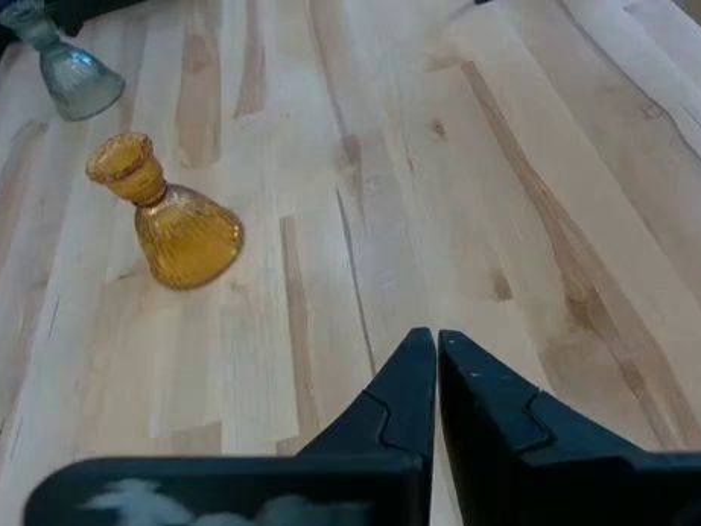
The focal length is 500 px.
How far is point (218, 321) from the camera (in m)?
0.31
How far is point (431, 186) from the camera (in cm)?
33.8
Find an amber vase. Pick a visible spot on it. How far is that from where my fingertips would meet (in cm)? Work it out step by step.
Where the fingertips would meet: pixel (445, 358), depth: about 10.9 cm
Amber vase: pixel (189, 230), depth: about 31.3 cm
Ahead = object depth - fingertip depth = 31.3 - 10.9 = 20.4 cm
Right of the fingertips: about -14.2 cm
Down from the fingertips: about -4.6 cm
Total distance = sqrt(ahead^2 + right^2 + down^2) = sqrt(20.4^2 + (-14.2)^2 + (-4.6)^2) = 25.3 cm
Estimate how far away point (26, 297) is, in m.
0.35
